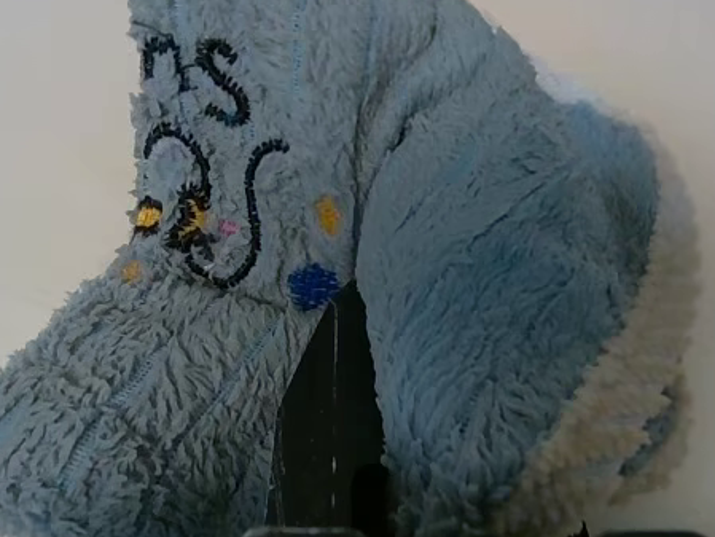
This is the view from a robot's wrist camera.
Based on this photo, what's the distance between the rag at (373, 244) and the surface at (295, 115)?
about 38 mm
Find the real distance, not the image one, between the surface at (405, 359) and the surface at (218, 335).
about 40 mm
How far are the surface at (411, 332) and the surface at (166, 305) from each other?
about 53 mm
